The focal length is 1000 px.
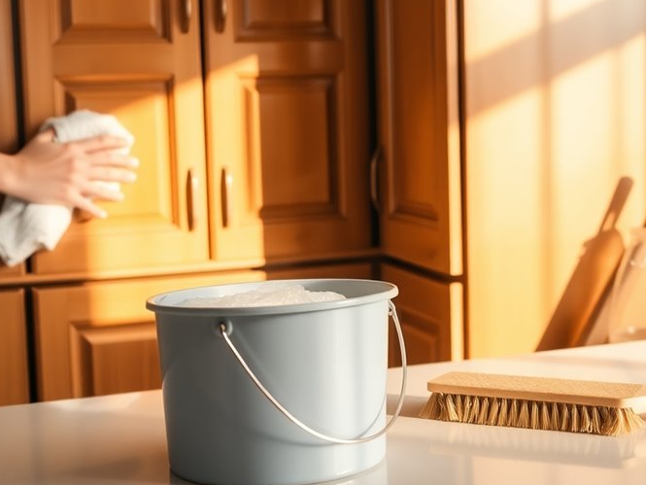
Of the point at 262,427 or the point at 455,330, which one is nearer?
the point at 262,427

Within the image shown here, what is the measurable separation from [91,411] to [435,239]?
107cm

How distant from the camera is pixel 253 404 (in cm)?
64

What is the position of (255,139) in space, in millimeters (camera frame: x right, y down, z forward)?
(-133, -205, 1983)

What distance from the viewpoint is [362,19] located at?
6.73ft

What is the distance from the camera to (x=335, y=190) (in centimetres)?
206

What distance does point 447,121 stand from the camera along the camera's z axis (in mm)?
1763

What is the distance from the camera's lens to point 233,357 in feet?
2.08

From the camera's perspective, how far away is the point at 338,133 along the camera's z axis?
2042mm

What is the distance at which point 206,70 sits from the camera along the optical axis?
1.94m

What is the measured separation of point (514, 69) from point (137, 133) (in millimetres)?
718

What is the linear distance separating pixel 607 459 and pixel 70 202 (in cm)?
135

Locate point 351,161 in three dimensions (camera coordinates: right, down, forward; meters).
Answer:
(0.06, -0.17, 2.06)

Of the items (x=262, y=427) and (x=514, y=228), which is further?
(x=514, y=228)

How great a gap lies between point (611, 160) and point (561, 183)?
0.36 feet

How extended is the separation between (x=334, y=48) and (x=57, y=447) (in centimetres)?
140

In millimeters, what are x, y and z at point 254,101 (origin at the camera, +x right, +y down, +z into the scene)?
(-137, -279, 1977)

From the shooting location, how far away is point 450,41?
5.75 ft

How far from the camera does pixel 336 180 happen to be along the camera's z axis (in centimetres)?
206

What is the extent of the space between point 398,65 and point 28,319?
866 millimetres

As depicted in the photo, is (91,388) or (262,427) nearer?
(262,427)
